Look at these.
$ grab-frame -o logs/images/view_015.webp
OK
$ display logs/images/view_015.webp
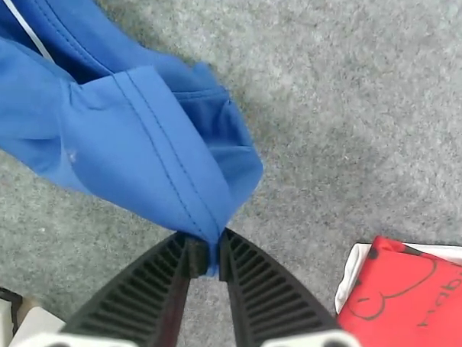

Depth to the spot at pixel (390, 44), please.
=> 9.6 inches
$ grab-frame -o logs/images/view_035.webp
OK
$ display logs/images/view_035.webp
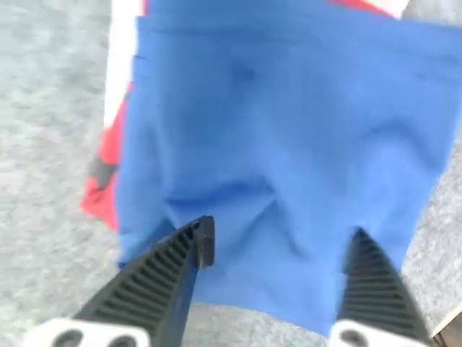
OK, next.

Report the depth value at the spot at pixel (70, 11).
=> 7.1 inches
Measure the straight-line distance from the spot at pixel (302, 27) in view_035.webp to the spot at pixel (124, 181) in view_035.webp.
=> 4.7 inches
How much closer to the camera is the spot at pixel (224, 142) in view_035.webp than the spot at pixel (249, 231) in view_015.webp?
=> 3.2 inches
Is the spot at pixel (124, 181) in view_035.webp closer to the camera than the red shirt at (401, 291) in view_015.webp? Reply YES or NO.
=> YES
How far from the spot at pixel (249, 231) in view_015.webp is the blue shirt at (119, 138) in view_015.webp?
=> 5.6 inches
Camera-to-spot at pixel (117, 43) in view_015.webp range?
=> 7.3 inches
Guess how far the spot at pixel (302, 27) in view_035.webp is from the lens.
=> 6.2 inches
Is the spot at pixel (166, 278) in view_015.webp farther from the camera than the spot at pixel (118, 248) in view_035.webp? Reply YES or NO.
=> NO
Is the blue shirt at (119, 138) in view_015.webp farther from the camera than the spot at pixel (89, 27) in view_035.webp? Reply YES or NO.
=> NO
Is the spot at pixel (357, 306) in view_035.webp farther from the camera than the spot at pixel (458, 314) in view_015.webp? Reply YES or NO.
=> NO
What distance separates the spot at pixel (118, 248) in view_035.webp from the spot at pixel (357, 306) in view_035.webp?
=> 6.8 inches
